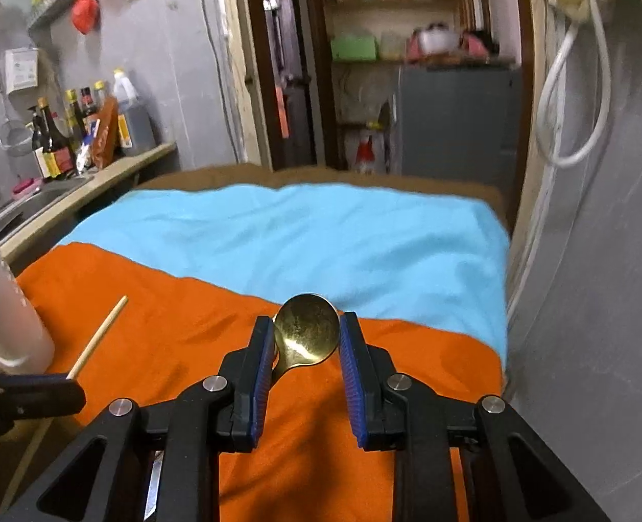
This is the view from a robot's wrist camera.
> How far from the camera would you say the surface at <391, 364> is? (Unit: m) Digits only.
0.09
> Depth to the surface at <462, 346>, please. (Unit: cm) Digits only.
19
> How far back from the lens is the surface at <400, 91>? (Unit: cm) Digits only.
87
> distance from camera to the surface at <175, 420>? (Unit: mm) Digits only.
63
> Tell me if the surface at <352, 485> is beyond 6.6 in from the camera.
no
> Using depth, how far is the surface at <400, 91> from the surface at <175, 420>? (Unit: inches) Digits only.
41
